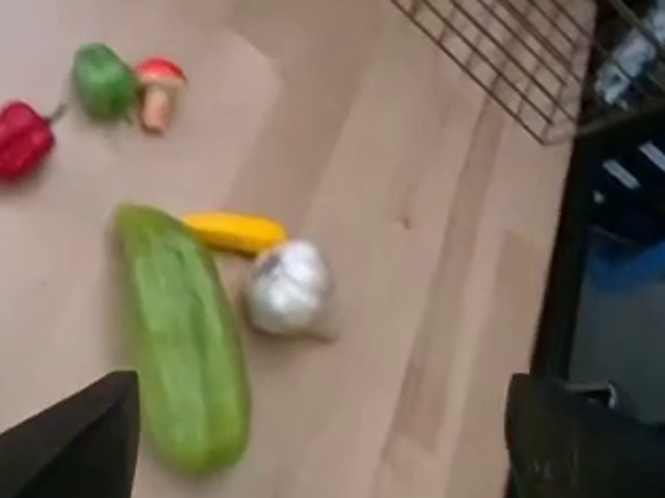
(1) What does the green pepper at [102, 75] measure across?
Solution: Around 0.029 metres across.
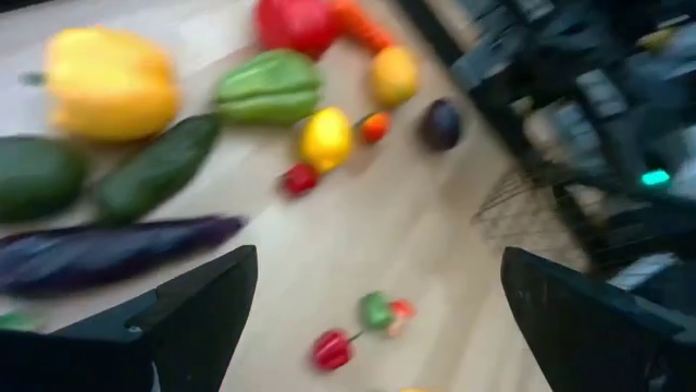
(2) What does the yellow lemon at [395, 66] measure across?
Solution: Around 0.060 metres across.
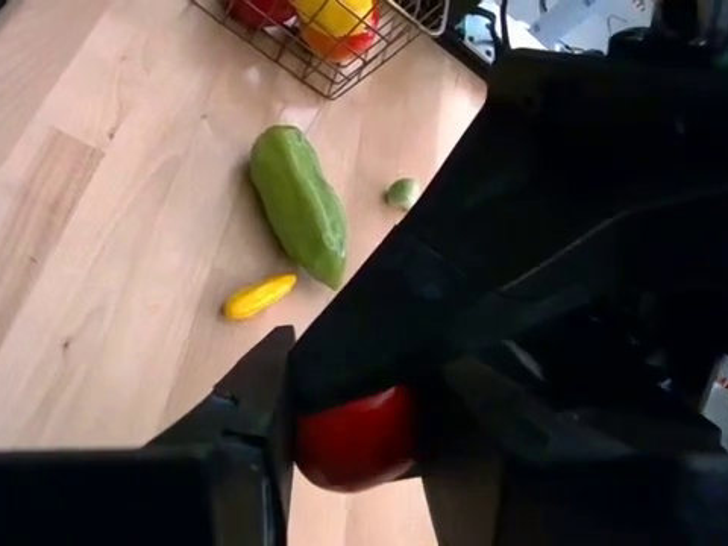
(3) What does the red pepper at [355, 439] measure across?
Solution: Around 0.022 metres across.
